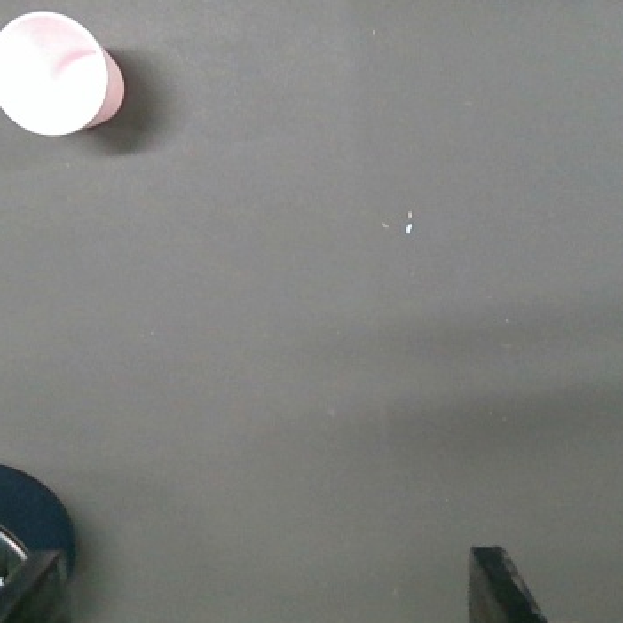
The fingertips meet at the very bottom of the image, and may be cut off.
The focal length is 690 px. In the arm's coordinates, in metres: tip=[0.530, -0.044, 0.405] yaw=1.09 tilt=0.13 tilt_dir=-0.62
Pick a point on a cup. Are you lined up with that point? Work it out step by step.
Cup: pixel (54, 78)
Going straight down, the gripper lands at: (310, 302)
Error right in the image ≈ -0.170 m
Error up in the image ≈ 0.171 m
Image right, in the arm's axes = (cos(yaw), sin(yaw)) = (cos(1.09), sin(1.09)) = (0.462, 0.887)
Image up, in the arm's axes = (-sin(yaw), cos(yaw)) = (-0.887, 0.462)
Move = error right · image right + error up · image up = -0.170 · (0.462, 0.887) + 0.171 · (-0.887, 0.462) = (-0.230, -0.072) m
Goal = tip + move = (0.530, -0.044) + (-0.230, -0.072) = (0.300, -0.116) m
Distance to move = √((-0.230)² + (-0.072)²) = 0.241 m
Lined up (within 0.02 m)? 0.241 ≥ 0.02, so no
